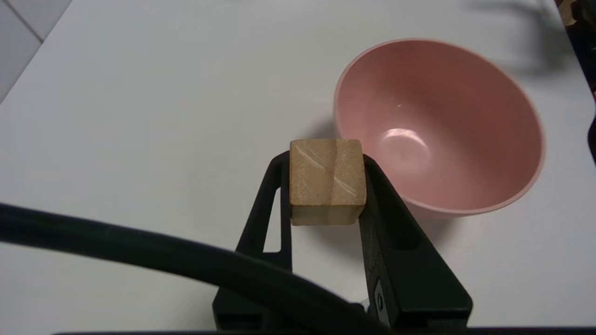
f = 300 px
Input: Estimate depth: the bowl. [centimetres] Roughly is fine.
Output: Looks like 28 cm.
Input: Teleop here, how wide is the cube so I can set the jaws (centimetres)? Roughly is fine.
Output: About 3 cm, judging by the image.
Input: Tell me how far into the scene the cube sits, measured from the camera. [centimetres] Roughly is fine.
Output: Looks like 13 cm.
